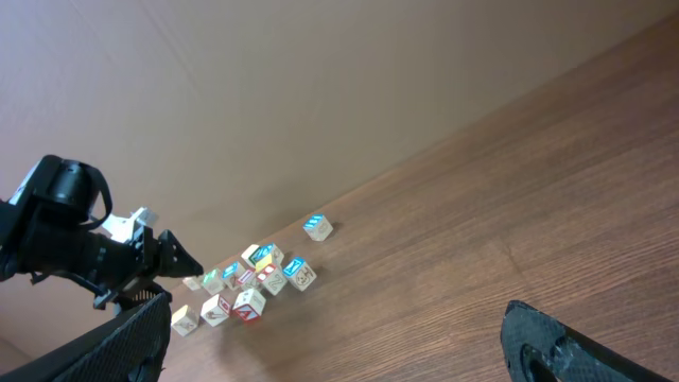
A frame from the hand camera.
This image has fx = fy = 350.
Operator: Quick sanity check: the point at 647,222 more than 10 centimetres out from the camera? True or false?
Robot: True
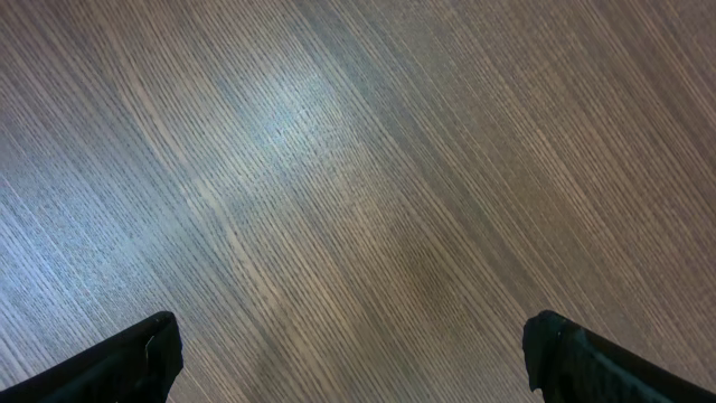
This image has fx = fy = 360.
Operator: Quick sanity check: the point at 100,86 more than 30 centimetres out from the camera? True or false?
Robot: False
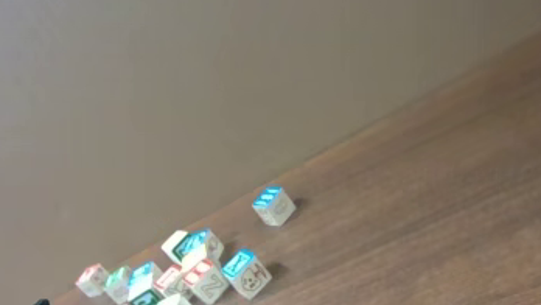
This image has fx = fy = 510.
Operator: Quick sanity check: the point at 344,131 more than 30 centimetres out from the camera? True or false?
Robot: True
